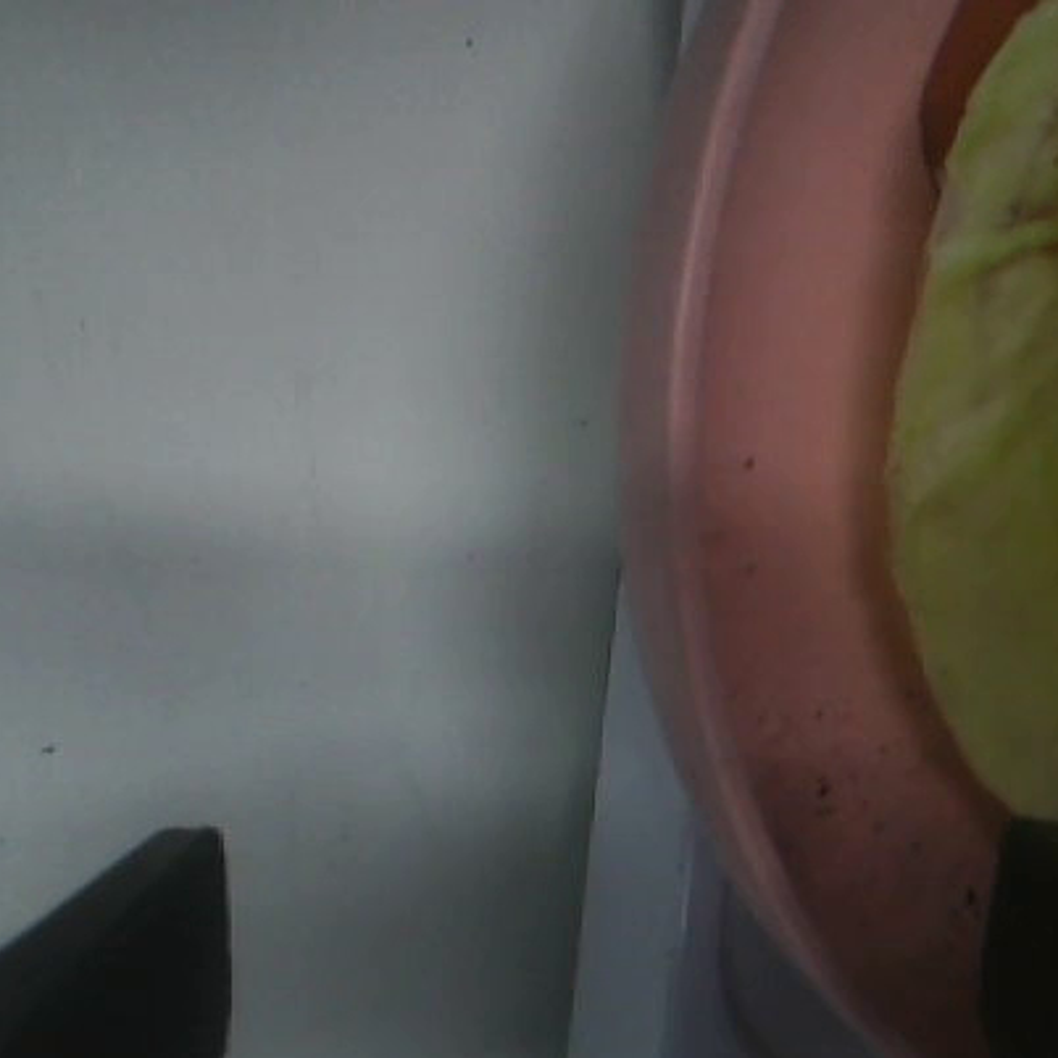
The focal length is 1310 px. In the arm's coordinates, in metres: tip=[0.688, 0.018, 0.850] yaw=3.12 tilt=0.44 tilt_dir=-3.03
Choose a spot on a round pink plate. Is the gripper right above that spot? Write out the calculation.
Round pink plate: pixel (806, 664)
Going straight down, the gripper lands at: (318, 593)
Offset right in the picture ≈ 0.047 m
Offset up in the picture ≈ 0.004 m
Picture right, in the arm's axes = (cos(yaw), sin(yaw)) = (cos(3.12), sin(3.12)) = (-1.000, 0.022)
Picture up, in the arm's axes = (-sin(yaw), cos(yaw)) = (-0.022, -1.000)
Move = offset right · picture right + offset up · picture up = 0.047 · (-1.000, 0.022) + 0.004 · (-0.022, -1.000) = (-0.047, -0.003) m
Target = tip + move = (0.688, 0.018) + (-0.047, -0.003) = (0.641, 0.015) m
Distance to move = √((-0.047)² + (-0.003)²) = 0.047 m
Lined up (within 0.02 m)? 0.047 ≥ 0.02, so no
